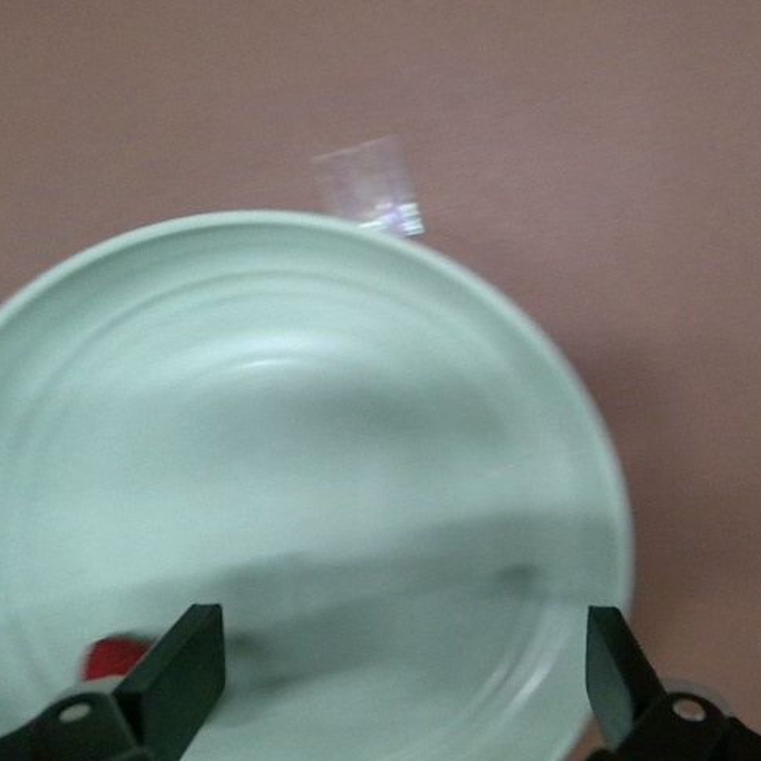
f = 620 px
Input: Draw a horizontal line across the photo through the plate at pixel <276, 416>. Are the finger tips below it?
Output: yes
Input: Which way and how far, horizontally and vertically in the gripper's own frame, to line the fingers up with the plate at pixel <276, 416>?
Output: 40 millimeters left; 52 millimeters up
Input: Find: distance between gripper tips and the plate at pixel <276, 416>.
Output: about 70 millimeters
